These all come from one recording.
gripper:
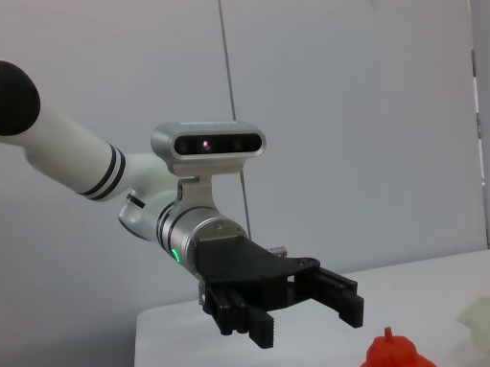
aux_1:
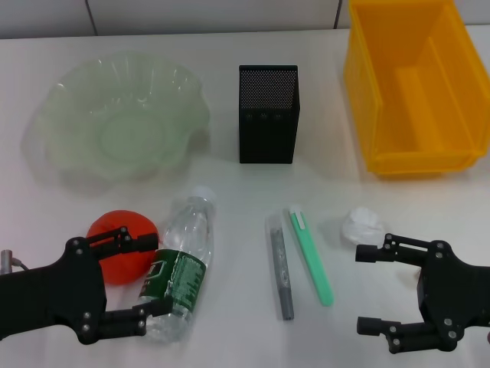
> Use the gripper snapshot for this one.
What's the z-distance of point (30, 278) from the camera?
about 0.849 metres
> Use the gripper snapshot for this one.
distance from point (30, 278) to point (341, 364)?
about 0.489 metres
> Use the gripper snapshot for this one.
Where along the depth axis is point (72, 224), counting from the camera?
about 0.854 metres
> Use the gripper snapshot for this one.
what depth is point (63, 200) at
about 0.848 metres
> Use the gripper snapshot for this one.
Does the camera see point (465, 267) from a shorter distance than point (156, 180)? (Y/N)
N
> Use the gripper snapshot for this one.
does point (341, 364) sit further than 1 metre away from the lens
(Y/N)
N
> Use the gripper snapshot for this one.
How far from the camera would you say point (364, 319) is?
about 0.709 metres
